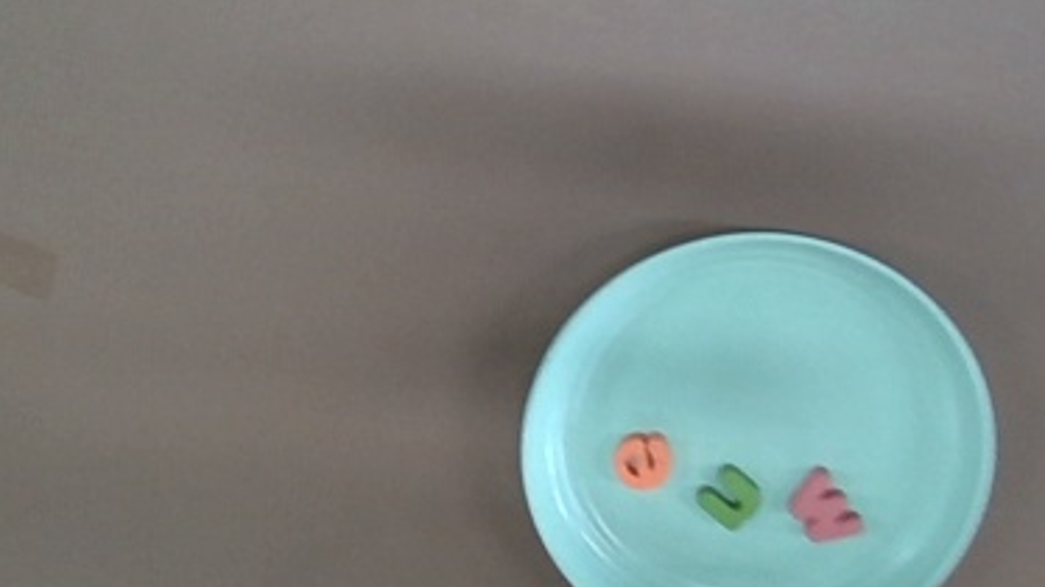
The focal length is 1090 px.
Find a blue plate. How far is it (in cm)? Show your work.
Pixel: (775, 356)
Endpoints: (523, 447), (993, 447)
Span in pixels = 993 − 523 = 470 px
Real span ≈ 19.7 cm
Depth = focal length × real span / span in pixels = 1090 × 19.7 / 470 = 45.7 cm
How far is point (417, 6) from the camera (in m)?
0.44
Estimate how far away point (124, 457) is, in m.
0.50
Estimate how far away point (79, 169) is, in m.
0.46
